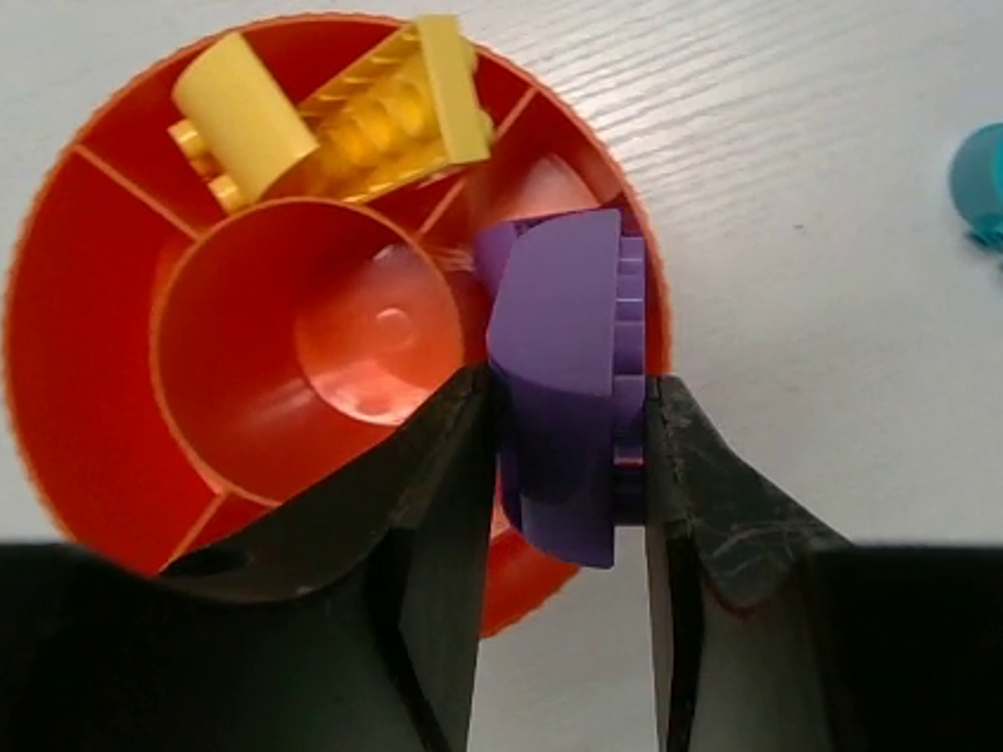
Which object lies further away from the lens, the purple lego at pixel column 563, row 276 or the round orange tub?
Answer:
round orange tub
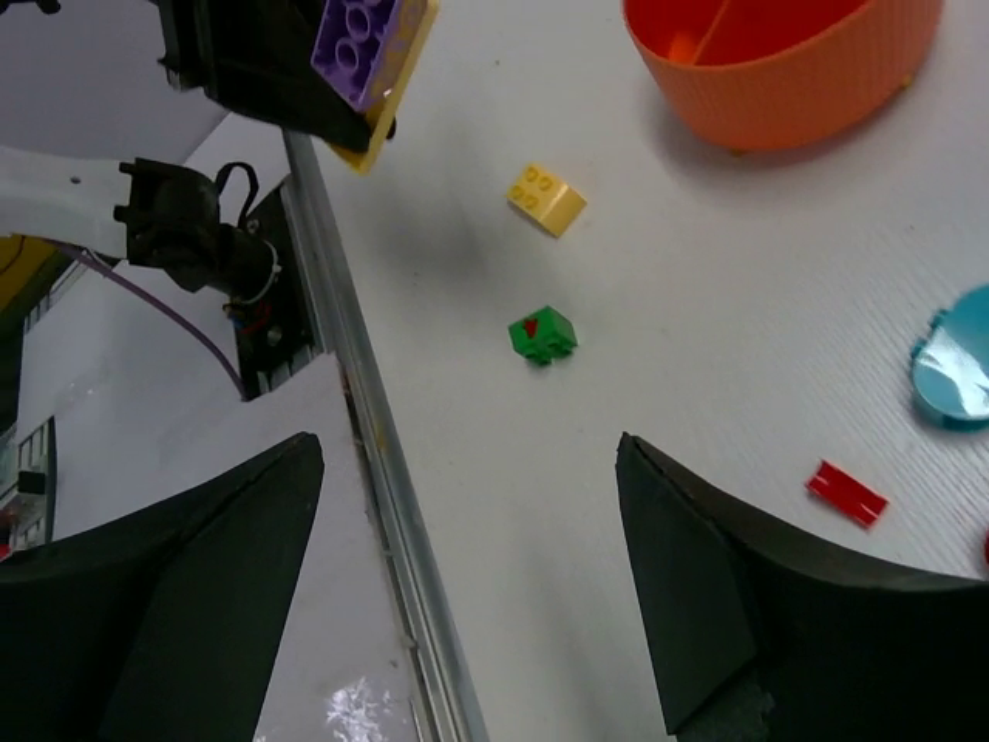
Which object lies further away from the lens, the purple brick at pixel column 365, row 34 or the yellow brick at pixel column 536, row 194?
Answer:
yellow brick
